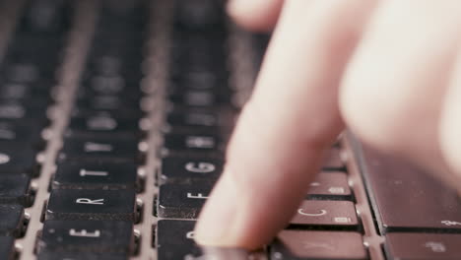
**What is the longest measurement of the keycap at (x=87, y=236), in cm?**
Roughly 1.5 cm

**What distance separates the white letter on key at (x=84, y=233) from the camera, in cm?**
Roughly 18.1 cm

